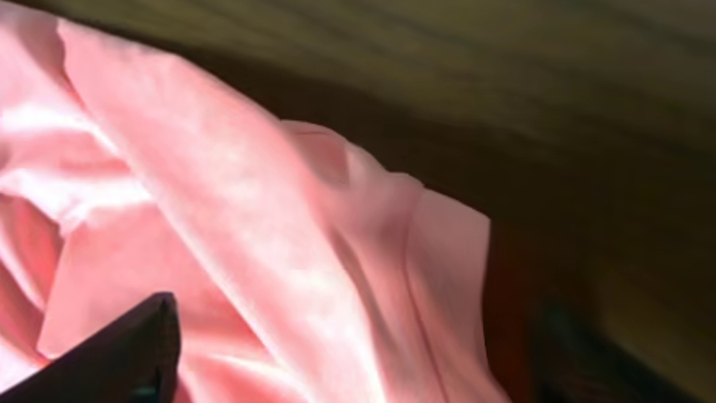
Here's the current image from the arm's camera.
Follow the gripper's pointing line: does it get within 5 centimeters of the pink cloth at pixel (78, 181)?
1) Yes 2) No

2

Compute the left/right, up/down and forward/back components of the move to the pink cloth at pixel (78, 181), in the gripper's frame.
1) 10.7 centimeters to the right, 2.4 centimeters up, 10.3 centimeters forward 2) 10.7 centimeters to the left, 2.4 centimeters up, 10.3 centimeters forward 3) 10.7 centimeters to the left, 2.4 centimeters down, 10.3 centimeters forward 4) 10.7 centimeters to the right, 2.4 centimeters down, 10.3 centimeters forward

3

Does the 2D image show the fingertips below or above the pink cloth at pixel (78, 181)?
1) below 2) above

1

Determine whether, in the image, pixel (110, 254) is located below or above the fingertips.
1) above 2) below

1

